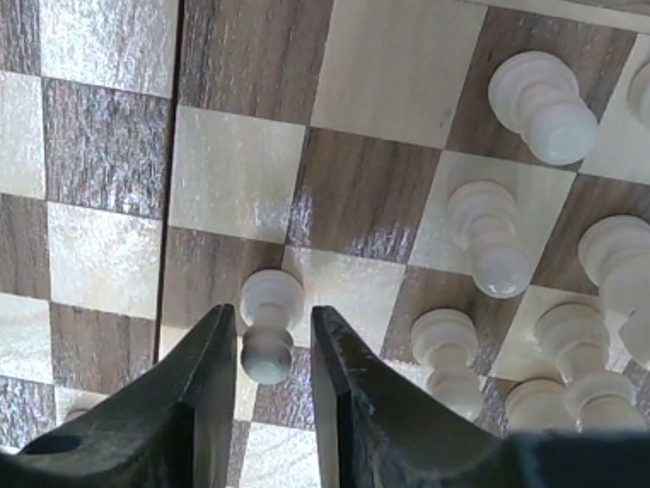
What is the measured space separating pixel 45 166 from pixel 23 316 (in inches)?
1.86

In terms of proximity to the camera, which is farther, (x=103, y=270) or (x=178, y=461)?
(x=103, y=270)

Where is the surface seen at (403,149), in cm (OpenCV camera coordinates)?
(1.7, -2.0, 14.6)

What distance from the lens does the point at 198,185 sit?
0.495 ft

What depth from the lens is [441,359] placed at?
160mm

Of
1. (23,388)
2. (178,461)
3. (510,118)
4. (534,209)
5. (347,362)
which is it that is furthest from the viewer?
(23,388)

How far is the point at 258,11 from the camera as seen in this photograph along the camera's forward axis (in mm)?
130

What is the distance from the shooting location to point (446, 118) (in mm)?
142

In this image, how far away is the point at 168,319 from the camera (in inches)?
6.79

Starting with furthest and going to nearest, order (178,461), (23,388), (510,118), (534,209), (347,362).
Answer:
(23,388) → (534,209) → (510,118) → (347,362) → (178,461)

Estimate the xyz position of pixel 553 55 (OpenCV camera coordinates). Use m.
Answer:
(0.044, -0.037, 0.132)

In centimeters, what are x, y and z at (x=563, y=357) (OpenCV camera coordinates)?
(5.5, 2.6, 16.0)

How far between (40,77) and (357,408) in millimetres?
99

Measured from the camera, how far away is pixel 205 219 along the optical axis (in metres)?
0.16

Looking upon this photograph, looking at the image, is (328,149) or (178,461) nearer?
(178,461)

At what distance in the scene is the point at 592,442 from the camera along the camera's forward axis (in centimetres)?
3.5

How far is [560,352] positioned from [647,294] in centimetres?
3.3

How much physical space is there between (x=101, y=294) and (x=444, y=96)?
9.7cm

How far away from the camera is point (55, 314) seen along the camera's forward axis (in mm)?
172

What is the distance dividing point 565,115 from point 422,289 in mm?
62

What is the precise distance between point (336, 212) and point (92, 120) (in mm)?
58

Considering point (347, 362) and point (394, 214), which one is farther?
point (394, 214)

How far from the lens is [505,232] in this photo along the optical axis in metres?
0.14
